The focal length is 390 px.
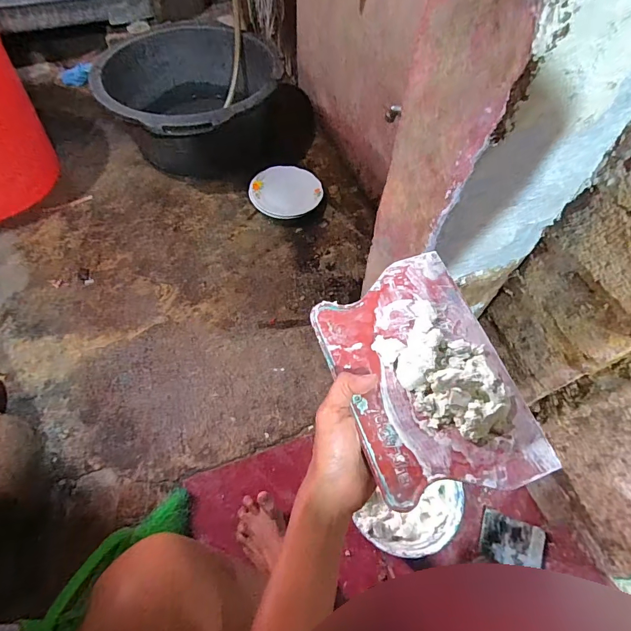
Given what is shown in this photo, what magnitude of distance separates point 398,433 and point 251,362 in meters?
0.594

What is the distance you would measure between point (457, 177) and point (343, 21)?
34.93 inches

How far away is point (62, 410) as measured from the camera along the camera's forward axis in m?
0.803

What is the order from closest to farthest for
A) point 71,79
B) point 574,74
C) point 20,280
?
point 574,74 < point 20,280 < point 71,79

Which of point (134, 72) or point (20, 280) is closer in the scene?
point (20, 280)

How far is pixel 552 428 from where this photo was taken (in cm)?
71.3

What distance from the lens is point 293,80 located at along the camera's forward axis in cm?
148.5

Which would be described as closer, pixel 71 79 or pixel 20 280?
pixel 20 280

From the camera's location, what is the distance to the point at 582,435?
65.1cm

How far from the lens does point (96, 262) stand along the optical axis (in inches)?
42.00

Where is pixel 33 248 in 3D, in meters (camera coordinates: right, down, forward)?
(-0.796, -0.190, 1.113)

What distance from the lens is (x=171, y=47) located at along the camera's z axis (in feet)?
4.101

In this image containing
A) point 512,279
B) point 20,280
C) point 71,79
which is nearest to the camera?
point 512,279

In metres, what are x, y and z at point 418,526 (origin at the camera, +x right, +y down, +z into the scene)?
(0.180, 0.368, 0.687)

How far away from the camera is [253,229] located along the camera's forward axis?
3.764ft

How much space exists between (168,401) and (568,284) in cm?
73.2

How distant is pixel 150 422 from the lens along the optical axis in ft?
2.569

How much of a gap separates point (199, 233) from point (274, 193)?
0.254m

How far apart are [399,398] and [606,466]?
522 millimetres

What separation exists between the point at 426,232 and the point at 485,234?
0.238ft

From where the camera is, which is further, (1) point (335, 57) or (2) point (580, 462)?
(1) point (335, 57)

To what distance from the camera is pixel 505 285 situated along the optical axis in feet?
2.136

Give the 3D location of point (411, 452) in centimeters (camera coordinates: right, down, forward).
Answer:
(7.6, 10.8, 31.1)
